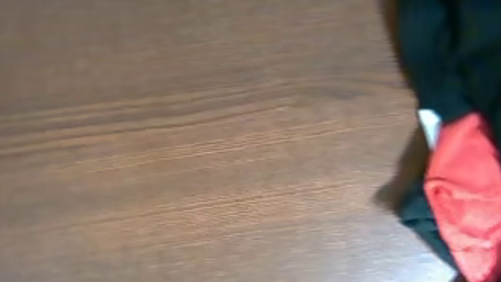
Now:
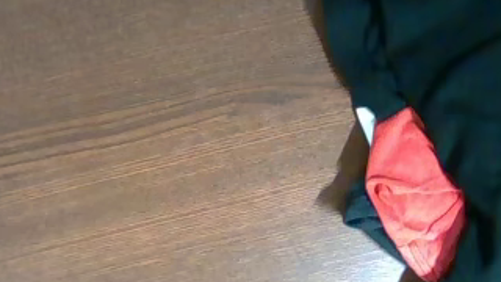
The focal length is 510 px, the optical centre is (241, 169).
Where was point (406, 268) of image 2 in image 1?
[457, 274]
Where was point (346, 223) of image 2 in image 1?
[402, 222]
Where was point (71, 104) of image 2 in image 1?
[141, 83]
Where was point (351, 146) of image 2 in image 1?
[413, 147]
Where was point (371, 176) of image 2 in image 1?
[431, 178]
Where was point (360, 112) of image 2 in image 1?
[424, 113]
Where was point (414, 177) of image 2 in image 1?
[474, 183]
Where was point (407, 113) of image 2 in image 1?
[474, 118]
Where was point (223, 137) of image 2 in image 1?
[285, 127]
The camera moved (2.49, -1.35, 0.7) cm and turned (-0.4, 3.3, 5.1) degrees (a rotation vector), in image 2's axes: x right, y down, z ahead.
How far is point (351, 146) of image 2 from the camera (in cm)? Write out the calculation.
In image 1: (413, 147)
Lens distortion: small
With the camera's turn undone = (413, 147) rotated by (0.4, -3.3, -5.1) degrees = (378, 130)
Parallax in x = 378 − 351 = 27 px
Pixels from centre = 378 − 241 = 137 px
Depth = (focal length × move right − pixels from centre × move ahead) ÷ parallax = (510 × 2.49 − 137 × 0.7) ÷ 27 = (1269.9 − 95.9) ÷ 27 = 1174 ÷ 27 = 43.5 cm
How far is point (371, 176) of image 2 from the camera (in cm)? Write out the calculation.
In image 1: (431, 178)
Lens distortion: small
With the camera's turn undone = (431, 178) rotated by (0.4, -3.3, -5.1) degrees = (398, 159)
Parallax in x = 398 − 371 = 27 px
Pixels from centre = 398 − 241 = 157 px
Depth = (focal length × move right − pixels from centre × move ahead) ÷ parallax = (510 × 2.49 − 157 × 0.7) ÷ 27 = (1269.9 − 109.9) ÷ 27 = 1160 ÷ 27 = 43.0 cm
